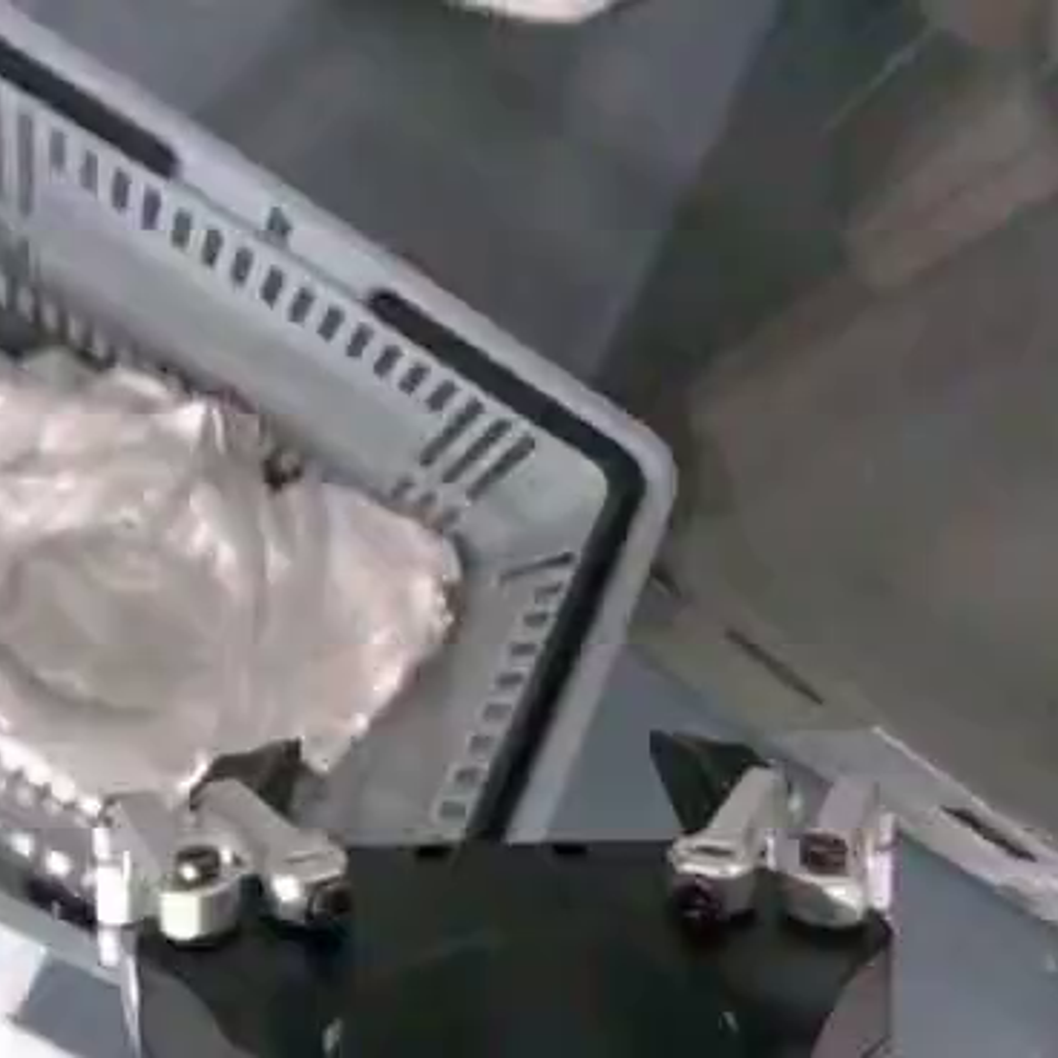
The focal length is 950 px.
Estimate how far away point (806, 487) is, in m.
0.426
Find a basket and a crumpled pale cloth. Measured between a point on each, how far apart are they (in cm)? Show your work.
Basket: pixel (516, 490), depth ≈ 46.2 cm
Crumpled pale cloth: pixel (142, 576), depth ≈ 47.1 cm
Offset across the image ≈ 18.9 cm
Depth offset = 47.1 − 46.2 = 0.9 cm
Distance = √(offset across the image² + depth offset²) = √(18.9² + 0.9²) = 18.9 cm
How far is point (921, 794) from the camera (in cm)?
59.0
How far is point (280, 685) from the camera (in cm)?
50.4
